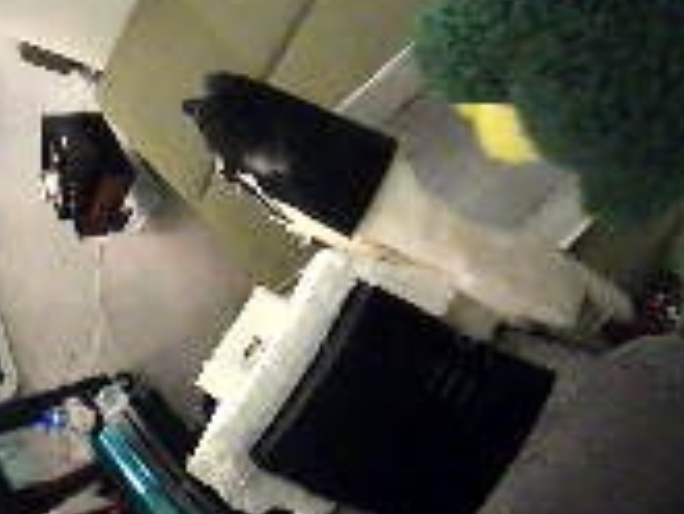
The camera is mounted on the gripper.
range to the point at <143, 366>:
131.0 cm
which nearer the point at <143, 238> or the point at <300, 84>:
The point at <300, 84>
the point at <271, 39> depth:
47.2 cm
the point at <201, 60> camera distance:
51.9 cm
